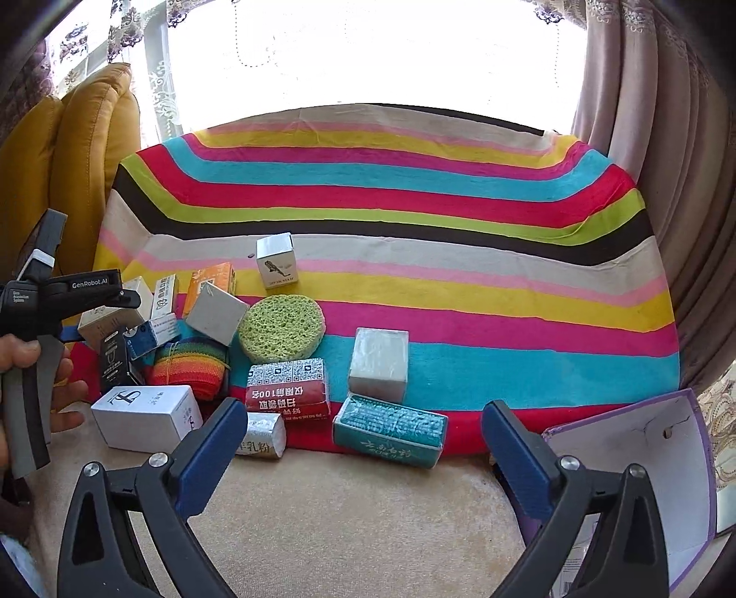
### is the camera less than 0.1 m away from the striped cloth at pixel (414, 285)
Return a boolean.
False

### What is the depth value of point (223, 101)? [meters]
0.473 m.

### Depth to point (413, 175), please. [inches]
18.5 in.

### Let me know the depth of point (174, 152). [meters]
0.391 m.

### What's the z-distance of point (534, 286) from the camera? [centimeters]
30.0 cm.

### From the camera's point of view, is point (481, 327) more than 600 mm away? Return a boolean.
False

